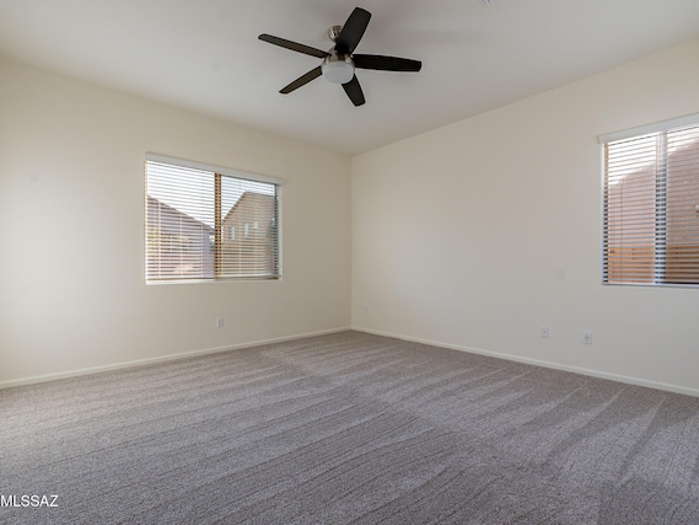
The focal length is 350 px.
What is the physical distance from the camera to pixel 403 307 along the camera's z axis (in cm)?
508

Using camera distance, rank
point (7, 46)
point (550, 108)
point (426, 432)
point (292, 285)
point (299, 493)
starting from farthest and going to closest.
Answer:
point (292, 285), point (550, 108), point (7, 46), point (426, 432), point (299, 493)

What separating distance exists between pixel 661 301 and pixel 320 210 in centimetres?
409

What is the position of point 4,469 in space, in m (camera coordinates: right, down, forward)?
(-1.84, 1.10, 1.83)

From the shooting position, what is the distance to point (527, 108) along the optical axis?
151 inches

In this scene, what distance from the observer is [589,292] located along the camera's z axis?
3425 mm

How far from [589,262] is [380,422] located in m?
2.59

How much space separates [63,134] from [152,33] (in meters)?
1.46

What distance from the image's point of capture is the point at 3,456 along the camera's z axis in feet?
6.39

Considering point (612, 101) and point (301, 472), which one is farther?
point (612, 101)

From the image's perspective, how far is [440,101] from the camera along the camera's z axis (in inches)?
152

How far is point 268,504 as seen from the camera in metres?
1.58

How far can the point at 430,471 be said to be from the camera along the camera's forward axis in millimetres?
1844

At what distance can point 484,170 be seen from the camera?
4203 mm

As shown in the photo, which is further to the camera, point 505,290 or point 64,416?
point 505,290

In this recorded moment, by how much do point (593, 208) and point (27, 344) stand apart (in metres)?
5.41

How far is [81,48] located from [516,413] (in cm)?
448

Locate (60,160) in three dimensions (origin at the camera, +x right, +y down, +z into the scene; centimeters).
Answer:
(-274, -97, 326)

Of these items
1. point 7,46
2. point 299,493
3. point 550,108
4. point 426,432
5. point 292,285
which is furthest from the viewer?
point 292,285

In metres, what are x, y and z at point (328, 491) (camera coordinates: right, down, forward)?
(-0.10, 1.10, 1.68)

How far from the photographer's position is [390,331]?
207 inches

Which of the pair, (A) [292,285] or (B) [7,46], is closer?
(B) [7,46]

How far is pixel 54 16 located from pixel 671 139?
4.99 meters
